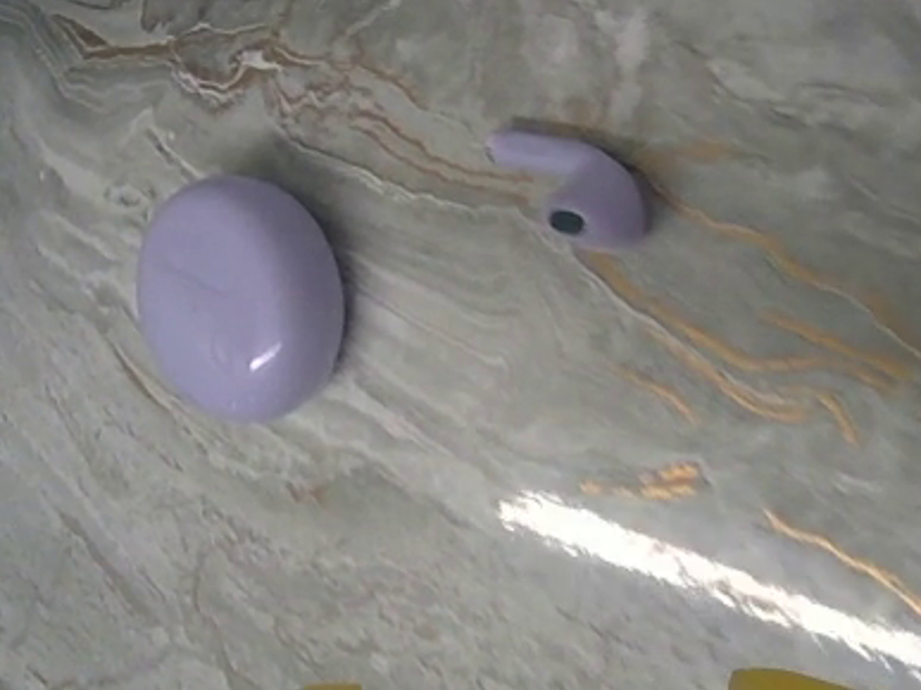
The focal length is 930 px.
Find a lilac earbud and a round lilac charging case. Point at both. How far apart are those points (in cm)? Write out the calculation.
Lilac earbud: pixel (593, 210), depth ≈ 13.8 cm
Round lilac charging case: pixel (239, 284), depth ≈ 17.4 cm
Offset across the image ≈ 6.5 cm
Depth offset = 17.4 − 13.8 = 3.6 cm
Straight-line distance = √(offset across the image² + depth offset²) = √(6.5² + 3.6²) = 7.4 cm
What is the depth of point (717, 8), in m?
0.138
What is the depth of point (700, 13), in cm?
13.9
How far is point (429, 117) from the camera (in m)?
0.169
